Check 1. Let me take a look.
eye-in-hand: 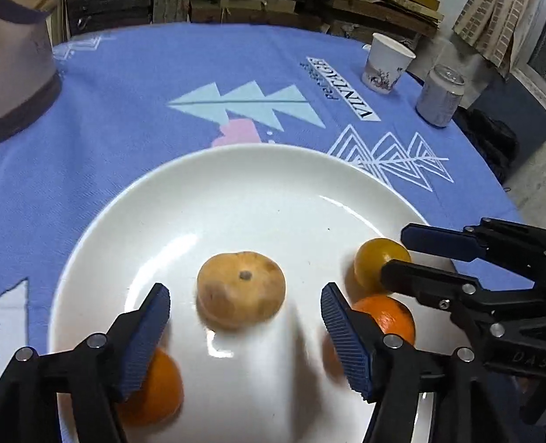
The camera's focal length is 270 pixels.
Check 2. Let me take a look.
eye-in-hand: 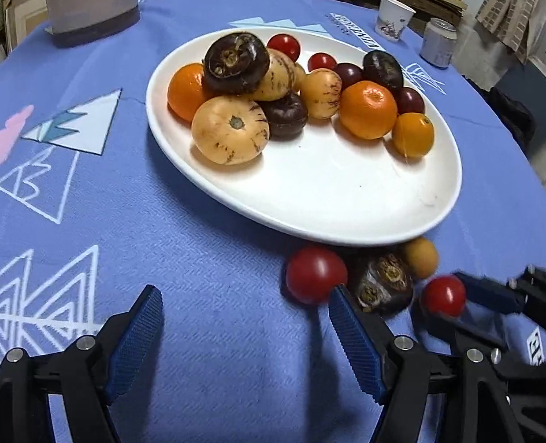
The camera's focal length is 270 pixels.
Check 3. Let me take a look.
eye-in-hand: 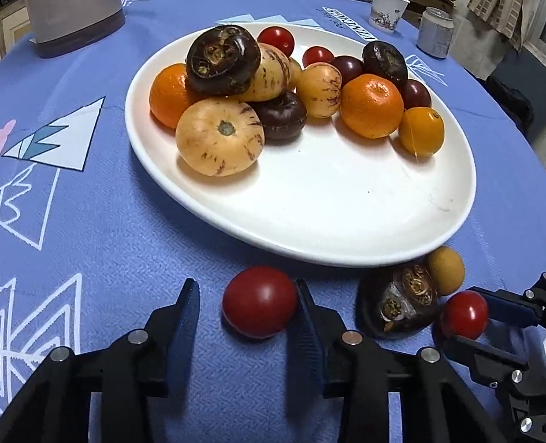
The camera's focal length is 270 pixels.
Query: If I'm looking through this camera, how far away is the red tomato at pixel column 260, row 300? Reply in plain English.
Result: I'd estimate 100 millimetres.
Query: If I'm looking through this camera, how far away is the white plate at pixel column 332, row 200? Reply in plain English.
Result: About 155 millimetres.
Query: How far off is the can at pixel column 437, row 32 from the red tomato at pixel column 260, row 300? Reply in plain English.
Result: Just about 521 millimetres.
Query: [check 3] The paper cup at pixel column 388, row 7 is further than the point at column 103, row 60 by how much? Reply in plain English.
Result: It's 113 millimetres deeper.
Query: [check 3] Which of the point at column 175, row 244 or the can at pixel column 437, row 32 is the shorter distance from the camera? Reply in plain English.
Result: That's the point at column 175, row 244.
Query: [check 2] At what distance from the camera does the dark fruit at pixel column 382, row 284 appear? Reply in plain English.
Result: Approximately 130 millimetres.
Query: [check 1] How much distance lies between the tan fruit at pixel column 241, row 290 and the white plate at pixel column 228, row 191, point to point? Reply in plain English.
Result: 80 millimetres
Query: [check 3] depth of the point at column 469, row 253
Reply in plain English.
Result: Its depth is about 160 millimetres.
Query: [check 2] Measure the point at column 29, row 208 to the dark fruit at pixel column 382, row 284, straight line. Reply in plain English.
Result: About 233 millimetres, straight-line.
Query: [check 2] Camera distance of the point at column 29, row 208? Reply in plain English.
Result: Approximately 135 millimetres.
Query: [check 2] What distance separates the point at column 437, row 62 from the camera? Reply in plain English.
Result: I'd estimate 382 millimetres.
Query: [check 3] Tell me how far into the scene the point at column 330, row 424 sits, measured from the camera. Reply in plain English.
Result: That's 99 millimetres.
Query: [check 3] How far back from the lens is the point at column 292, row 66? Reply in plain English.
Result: 172 millimetres or so.
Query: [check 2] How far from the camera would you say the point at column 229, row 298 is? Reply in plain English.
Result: Somewhere near 136 millimetres.
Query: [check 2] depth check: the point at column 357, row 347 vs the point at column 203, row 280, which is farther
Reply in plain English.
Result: The point at column 203, row 280 is further.
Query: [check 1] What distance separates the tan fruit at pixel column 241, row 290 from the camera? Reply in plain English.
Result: Its depth is about 122 millimetres.
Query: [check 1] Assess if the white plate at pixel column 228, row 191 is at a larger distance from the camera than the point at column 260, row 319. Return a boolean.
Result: true
